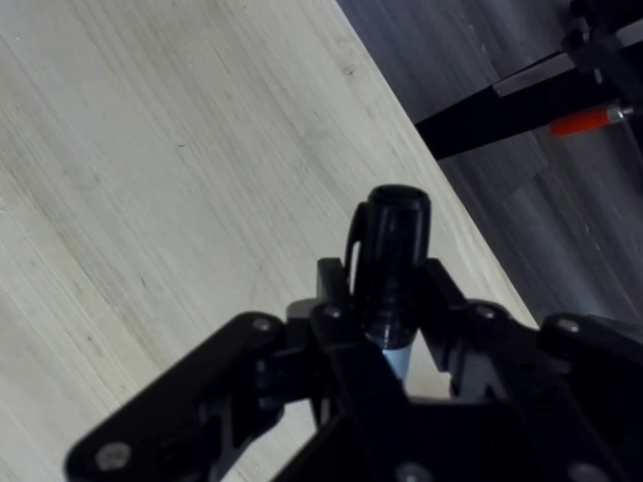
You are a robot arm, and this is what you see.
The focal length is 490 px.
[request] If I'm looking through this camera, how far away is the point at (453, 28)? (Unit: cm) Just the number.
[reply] 134.9
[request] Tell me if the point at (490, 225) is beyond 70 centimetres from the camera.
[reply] yes
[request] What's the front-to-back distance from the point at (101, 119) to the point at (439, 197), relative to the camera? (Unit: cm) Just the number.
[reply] 6.0
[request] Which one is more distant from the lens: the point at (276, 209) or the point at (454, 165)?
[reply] point at (454, 165)
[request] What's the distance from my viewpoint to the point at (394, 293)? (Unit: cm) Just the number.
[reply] 15.3
